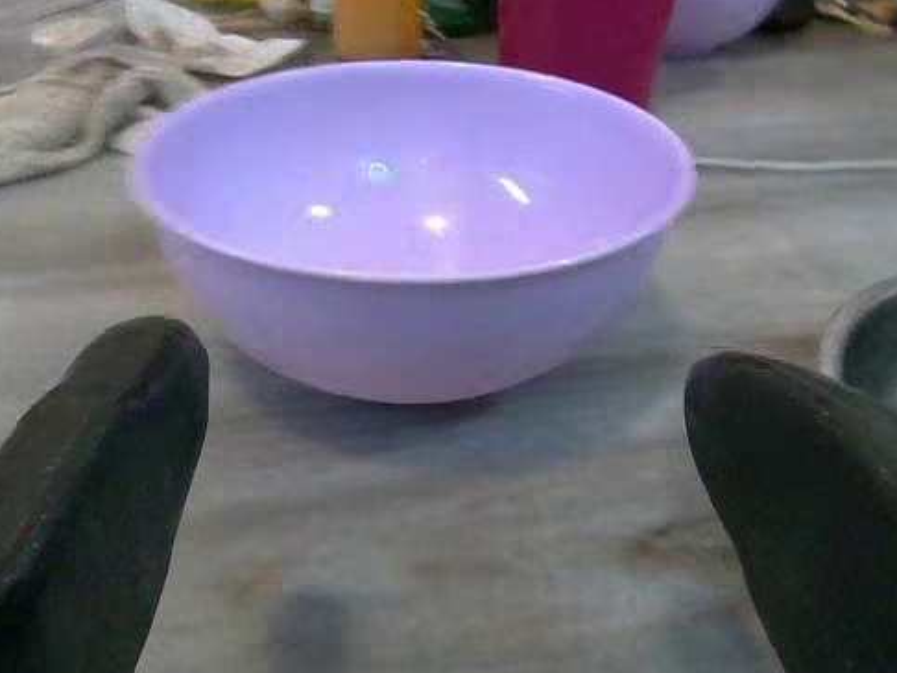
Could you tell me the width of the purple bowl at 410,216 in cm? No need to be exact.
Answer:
11
